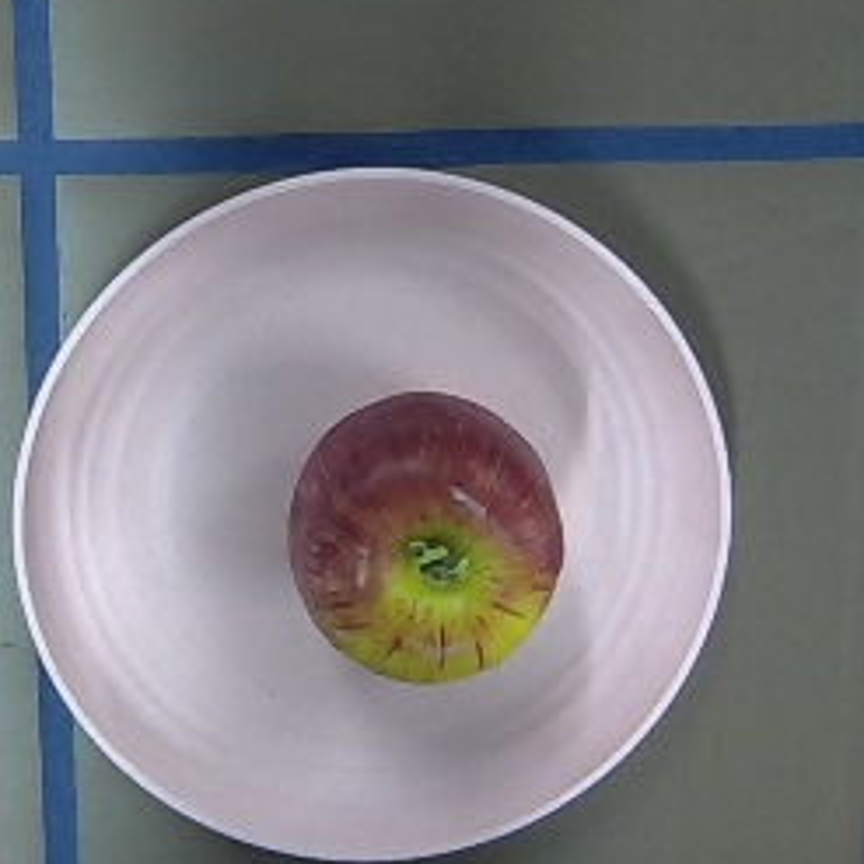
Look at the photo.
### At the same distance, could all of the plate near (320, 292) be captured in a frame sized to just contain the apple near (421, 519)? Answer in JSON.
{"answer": "no"}

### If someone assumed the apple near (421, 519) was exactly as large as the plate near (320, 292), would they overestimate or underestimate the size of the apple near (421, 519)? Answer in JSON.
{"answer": "overestimate"}

